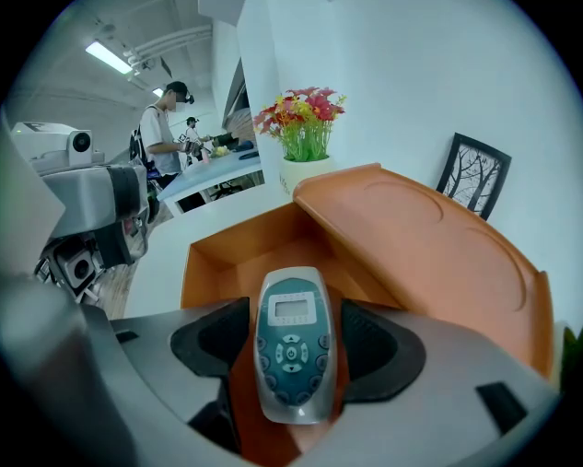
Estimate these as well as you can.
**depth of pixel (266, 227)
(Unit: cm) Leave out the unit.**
15.2

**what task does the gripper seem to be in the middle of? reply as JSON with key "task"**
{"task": "moving a handheld remote into or out of an orange box"}

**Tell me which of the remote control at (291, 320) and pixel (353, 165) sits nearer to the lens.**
remote control at (291, 320)

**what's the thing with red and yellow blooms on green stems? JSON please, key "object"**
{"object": "potted flowers, probably artificial"}

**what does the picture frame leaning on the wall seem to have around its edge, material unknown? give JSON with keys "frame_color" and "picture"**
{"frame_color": "black", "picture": "bare trees"}

